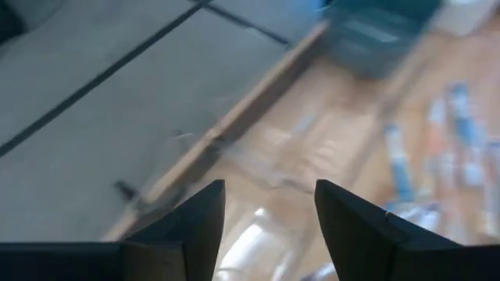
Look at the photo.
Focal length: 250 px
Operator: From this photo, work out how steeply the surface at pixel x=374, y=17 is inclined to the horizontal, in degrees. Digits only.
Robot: 7
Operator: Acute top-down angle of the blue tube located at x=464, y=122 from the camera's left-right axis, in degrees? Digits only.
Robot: 75
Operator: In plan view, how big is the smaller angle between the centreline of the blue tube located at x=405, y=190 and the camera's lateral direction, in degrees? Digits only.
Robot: 84
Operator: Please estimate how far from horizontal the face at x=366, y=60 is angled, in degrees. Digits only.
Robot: 78
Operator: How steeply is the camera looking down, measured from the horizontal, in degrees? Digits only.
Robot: 60
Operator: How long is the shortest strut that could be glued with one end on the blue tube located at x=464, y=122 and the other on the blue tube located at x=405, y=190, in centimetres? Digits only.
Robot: 8.3
